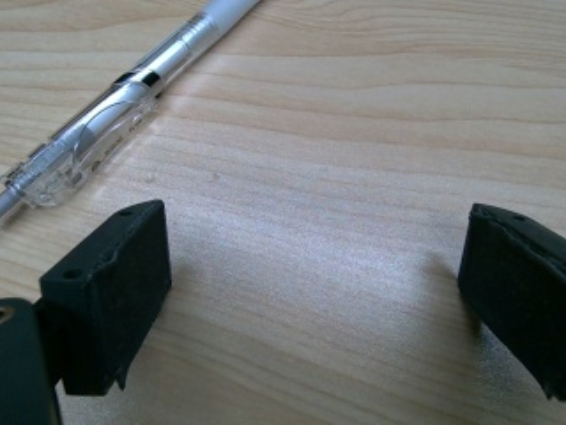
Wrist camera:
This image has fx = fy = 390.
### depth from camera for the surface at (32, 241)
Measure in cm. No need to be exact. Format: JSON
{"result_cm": 11}

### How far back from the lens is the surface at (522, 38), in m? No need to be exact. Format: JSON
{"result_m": 0.15}

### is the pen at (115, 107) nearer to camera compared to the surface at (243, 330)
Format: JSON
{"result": false}

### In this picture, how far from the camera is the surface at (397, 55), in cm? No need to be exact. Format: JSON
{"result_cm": 14}

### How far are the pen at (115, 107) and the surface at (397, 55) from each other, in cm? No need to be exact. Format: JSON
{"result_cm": 10}

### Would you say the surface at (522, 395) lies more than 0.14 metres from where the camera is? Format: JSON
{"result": false}

